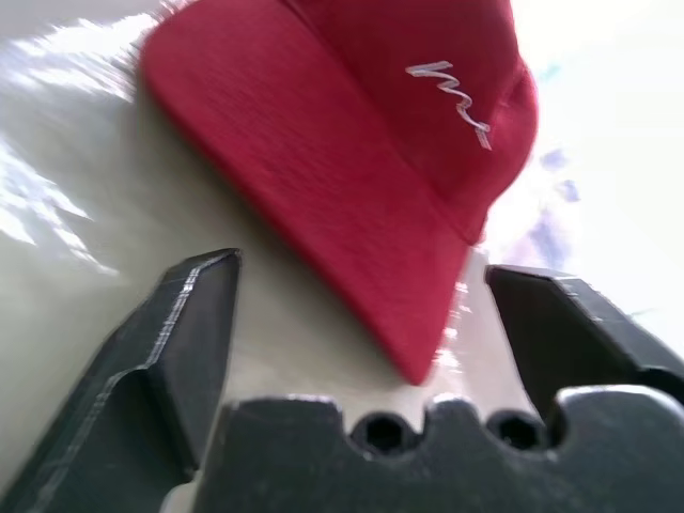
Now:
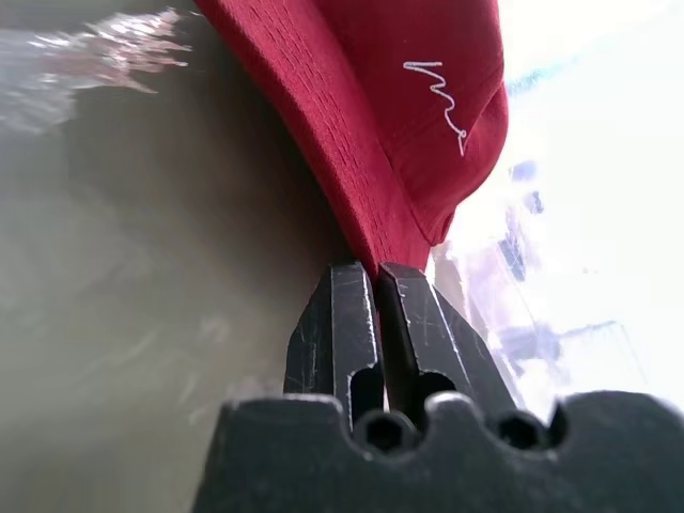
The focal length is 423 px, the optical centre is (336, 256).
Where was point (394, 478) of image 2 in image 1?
on the gripper
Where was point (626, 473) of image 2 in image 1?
on the gripper
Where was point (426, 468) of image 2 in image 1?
on the gripper
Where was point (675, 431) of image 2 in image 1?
on the gripper
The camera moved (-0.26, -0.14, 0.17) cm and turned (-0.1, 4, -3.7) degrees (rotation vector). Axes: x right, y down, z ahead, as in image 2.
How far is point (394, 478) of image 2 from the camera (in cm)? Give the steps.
Same point in image 1: it moves with the camera, so can't triangulate
Depth ≈ 5.0 cm
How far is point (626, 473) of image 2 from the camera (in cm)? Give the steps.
Same point in image 1: it moves with the camera, so can't triangulate
Depth ≈ 4.8 cm
